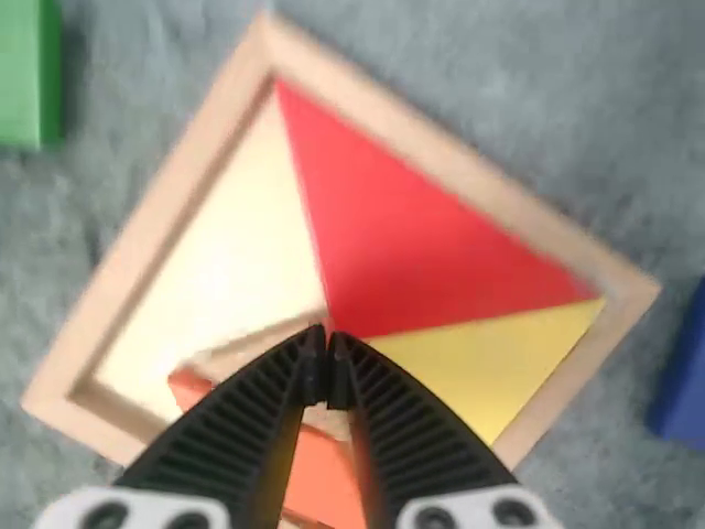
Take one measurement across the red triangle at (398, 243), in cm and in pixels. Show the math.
Actual size ≈ 4.4 cm
Endpoints: (341, 329), (436, 187)
Size in the image = √((436 − 341)² + (329 − 187)²) = 171 px
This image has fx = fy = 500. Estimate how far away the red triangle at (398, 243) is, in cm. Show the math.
Distance = focal length × actual size / size in the image = 500 × 4.4 / 171 = 12.9 cm
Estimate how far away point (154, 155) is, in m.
0.130
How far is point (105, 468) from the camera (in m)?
0.148
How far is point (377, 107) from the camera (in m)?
0.121
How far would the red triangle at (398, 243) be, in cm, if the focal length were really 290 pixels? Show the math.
Distance = focal length × actual size / size in the image = 290 × 4.4 / 171 = 7.5 cm
